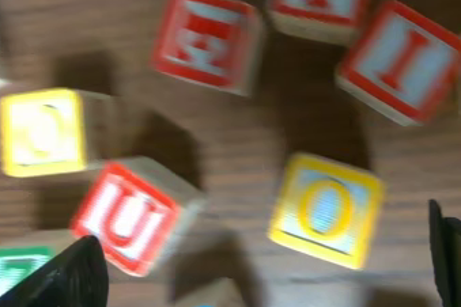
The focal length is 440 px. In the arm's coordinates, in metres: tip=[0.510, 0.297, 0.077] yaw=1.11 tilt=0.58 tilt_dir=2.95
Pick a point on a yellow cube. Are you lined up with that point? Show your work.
Yellow cube: pixel (327, 207)
Going straight down, the gripper lands at: (284, 234)
Error right in the image ≈ 0.014 m
Error up in the image ≈ 0.009 m
Image right, in the arm's axes = (cos(yaw), sin(yaw)) = (cos(1.11), sin(1.11)) = (0.445, 0.896)
Image up, in the arm's axes = (-sin(yaw), cos(yaw)) = (-0.896, 0.445)
Move = error right · image right + error up · image up = 0.014 · (0.445, 0.896) + 0.009 · (-0.896, 0.445) = (-0.002, 0.017) m
Goal = tip + move = (0.510, 0.297) + (-0.002, 0.017) = (0.508, 0.314) m
Distance to move = √((-0.002)² + 0.017²) = 0.017 m
Lined up (within 0.02 m)? 0.017 < 0.02, so yes
